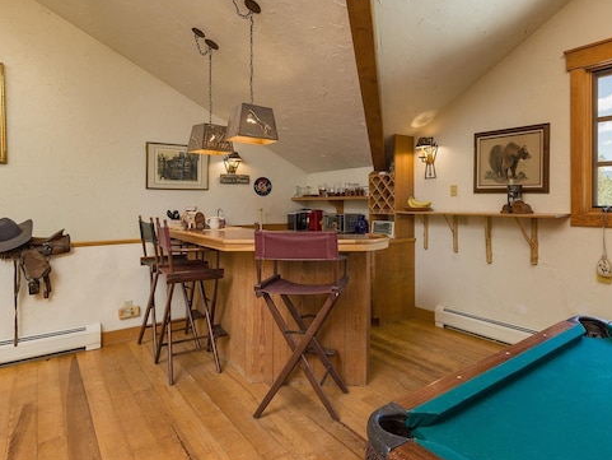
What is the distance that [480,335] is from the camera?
10.9 feet

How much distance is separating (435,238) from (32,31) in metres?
4.56

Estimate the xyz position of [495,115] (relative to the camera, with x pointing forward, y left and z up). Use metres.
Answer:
(3.12, -1.72, 1.04)

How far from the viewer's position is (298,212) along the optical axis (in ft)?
17.2

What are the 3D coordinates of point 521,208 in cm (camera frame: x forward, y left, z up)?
(288, -179, 18)

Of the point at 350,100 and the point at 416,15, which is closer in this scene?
the point at 416,15

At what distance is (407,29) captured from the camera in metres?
2.55

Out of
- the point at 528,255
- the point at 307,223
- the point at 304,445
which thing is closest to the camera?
the point at 304,445

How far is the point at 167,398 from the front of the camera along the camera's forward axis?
2510mm

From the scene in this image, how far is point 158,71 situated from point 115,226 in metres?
1.79

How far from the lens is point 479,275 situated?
3370 millimetres

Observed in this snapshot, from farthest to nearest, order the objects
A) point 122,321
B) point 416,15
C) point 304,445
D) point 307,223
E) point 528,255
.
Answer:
point 307,223 → point 122,321 → point 528,255 → point 416,15 → point 304,445

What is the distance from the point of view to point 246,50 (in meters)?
3.25

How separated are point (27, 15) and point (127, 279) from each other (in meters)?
2.79

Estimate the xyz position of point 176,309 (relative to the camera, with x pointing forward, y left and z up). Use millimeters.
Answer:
(3779, 1242, -761)

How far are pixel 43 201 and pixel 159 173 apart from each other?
43.6 inches

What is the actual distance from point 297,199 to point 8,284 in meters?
3.15

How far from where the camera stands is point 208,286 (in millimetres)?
3448

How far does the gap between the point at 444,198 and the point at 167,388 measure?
2.90 meters

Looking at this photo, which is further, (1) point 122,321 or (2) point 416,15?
(1) point 122,321

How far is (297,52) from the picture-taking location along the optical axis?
9.84 feet

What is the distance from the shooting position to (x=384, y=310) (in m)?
3.78
